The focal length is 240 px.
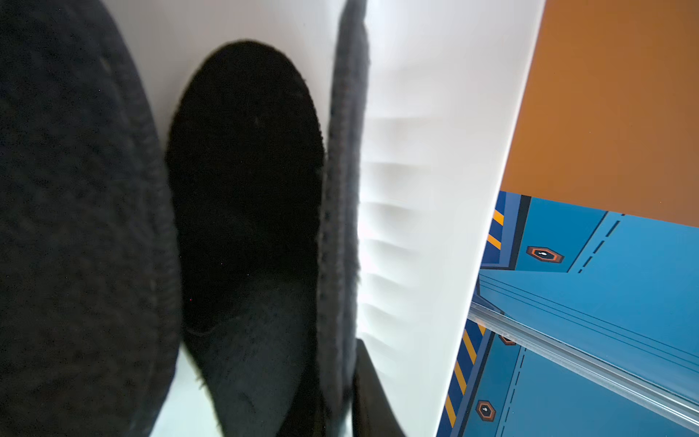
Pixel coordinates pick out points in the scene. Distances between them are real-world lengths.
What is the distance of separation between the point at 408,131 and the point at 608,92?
0.548 feet

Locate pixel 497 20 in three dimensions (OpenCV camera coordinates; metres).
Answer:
(0.059, -0.069, 0.093)

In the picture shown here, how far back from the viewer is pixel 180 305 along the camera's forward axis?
68mm

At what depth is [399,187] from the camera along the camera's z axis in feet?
0.442

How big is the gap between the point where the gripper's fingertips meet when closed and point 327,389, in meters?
0.026

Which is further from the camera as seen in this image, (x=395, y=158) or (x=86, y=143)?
(x=395, y=158)

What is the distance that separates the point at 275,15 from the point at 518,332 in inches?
34.38

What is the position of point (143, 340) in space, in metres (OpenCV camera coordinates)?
(-0.050, 0.029, 0.061)

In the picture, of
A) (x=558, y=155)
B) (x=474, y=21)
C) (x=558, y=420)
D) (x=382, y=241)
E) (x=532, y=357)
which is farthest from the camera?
(x=532, y=357)

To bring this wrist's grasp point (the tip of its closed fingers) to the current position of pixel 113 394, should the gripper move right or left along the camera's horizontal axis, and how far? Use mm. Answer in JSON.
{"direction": "left", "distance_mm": 55}

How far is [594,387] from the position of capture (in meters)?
0.593

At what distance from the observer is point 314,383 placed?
72 mm

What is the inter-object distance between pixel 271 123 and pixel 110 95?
40 mm

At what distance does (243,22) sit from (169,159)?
1.95 inches

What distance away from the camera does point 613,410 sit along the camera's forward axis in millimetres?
564

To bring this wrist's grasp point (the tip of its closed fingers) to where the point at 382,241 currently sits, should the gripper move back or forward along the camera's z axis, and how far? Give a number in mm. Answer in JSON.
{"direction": "forward", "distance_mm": 53}

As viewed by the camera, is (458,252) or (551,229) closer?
(458,252)

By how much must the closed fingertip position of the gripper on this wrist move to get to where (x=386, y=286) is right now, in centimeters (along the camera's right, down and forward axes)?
(2.8, -0.8, 5.9)

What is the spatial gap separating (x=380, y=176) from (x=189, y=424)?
0.134 m

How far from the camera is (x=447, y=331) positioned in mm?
138

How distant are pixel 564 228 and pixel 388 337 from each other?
291mm

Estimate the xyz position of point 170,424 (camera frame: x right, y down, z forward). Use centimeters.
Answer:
(-6.3, 7.2, 9.0)

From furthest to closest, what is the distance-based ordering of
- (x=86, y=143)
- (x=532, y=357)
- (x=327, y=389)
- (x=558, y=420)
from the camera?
(x=532, y=357)
(x=558, y=420)
(x=327, y=389)
(x=86, y=143)

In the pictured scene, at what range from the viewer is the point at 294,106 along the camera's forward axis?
8.7cm

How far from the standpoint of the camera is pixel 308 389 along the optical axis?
0.071 metres

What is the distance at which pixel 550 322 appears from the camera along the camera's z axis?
0.569 meters

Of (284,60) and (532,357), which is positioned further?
(532,357)
